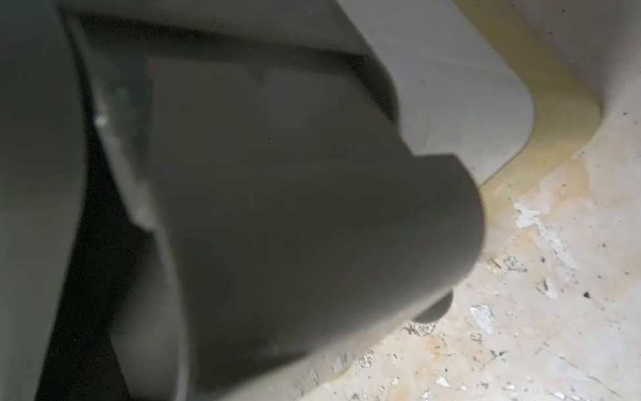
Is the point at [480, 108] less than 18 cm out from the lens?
Yep.

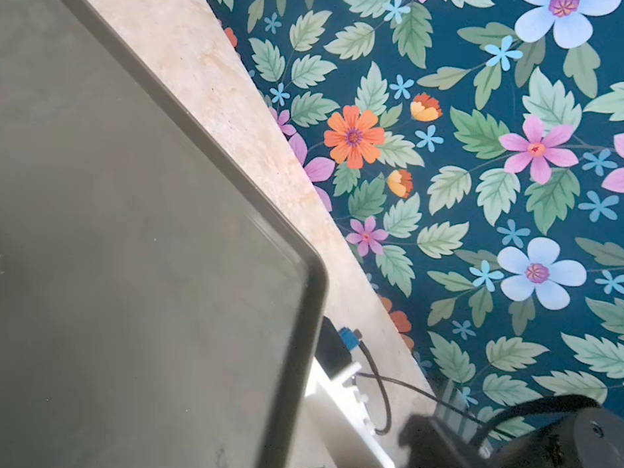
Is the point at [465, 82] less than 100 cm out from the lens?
Yep.

